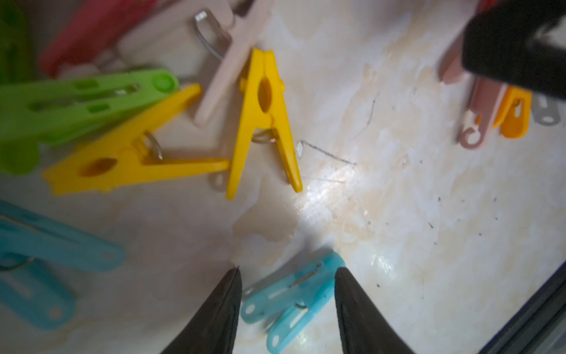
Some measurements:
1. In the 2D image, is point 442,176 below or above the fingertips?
Above.
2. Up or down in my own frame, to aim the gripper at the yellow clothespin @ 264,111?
Up.
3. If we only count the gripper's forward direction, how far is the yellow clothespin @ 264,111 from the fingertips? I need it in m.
0.019 meters.
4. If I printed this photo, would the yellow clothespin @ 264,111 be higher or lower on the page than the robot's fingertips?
Higher.
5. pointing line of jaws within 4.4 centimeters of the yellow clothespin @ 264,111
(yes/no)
No.
